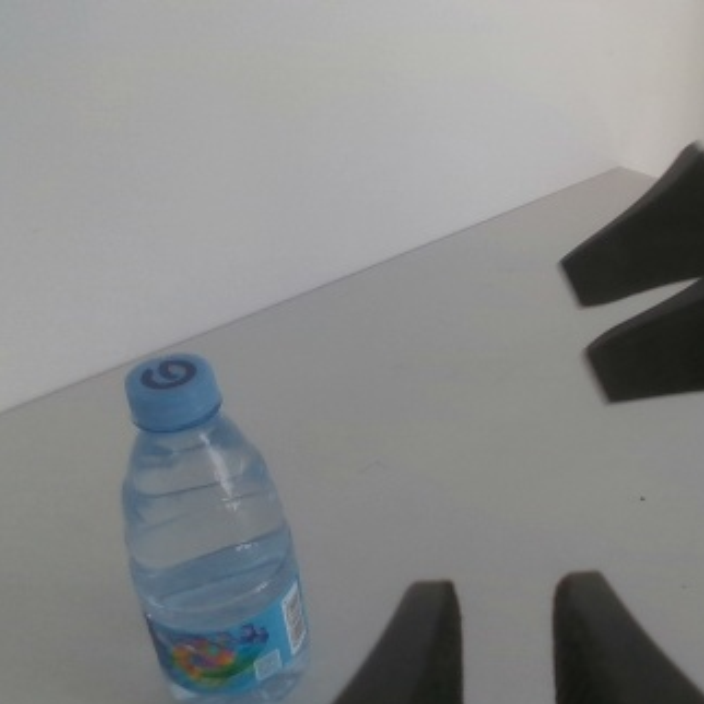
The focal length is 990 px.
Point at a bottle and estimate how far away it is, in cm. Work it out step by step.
Pixel: (213, 565)
Edges: (130, 553), (283, 517)
Size in pixels = sqrt((283 - 130)^2 + (553 - 517)^2) = 157 px
Physical size: about 6.1 cm
Distance from the camera = focal length * physical size / size in pixels = 990 * 6.1 / 157 = 38.5 cm
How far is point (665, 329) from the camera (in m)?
0.327
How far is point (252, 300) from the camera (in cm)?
74.0
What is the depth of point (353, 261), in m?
0.789
